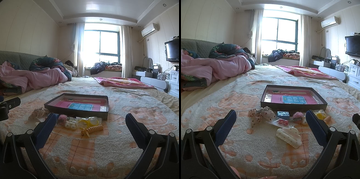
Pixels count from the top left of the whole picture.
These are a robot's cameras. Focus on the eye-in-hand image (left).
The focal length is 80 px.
farther of the pink pom clip at 62,118 and the dark shallow box at 78,112: the dark shallow box
the dotted bow clip at 38,112 depth from viewpoint: 0.3 meters
lens-to-surface at 111,66 distance: 3.0 meters
the pink pom clip at 62,118 ↔ the dotted bow clip at 38,112 distance: 0.1 meters
the surface at 156,59 or the surface at 128,57 nearer camera: the surface at 156,59
